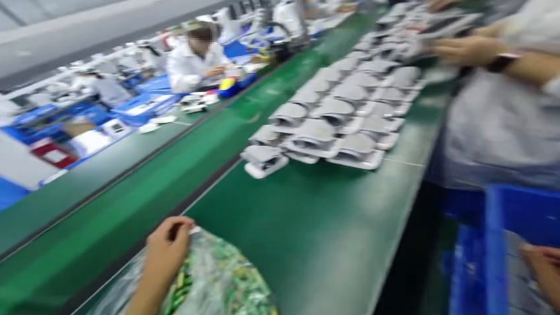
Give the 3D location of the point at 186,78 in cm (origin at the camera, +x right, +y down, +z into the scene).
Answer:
(-59.5, -67.9, 116.8)

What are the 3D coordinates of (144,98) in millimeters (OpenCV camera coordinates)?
(-1284, -740, 1660)

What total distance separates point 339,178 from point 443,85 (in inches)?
19.95

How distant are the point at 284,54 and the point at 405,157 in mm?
1168

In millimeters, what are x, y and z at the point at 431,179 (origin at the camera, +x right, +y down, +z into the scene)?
(511, 92, 929)

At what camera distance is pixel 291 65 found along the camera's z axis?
4.264ft

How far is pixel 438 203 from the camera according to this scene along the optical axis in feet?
3.423

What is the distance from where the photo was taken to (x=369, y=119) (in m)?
0.498

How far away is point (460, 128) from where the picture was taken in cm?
73.1

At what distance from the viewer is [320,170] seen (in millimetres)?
522

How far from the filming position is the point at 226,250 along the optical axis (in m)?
0.384

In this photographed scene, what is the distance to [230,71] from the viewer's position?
0.974 metres

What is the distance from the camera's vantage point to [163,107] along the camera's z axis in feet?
3.942

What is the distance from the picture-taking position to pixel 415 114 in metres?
0.582
